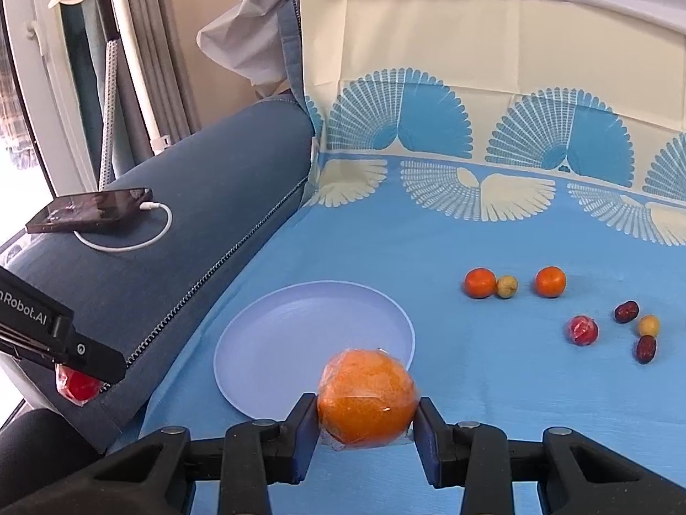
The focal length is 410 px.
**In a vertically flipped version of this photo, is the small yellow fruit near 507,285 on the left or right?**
right

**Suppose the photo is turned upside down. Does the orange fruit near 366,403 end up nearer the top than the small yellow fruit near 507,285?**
yes

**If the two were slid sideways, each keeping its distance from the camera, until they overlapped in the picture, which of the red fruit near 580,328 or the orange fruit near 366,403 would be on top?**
the orange fruit

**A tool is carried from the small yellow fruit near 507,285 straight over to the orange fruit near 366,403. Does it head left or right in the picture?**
left

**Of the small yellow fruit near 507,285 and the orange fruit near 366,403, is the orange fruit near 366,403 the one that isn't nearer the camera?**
no

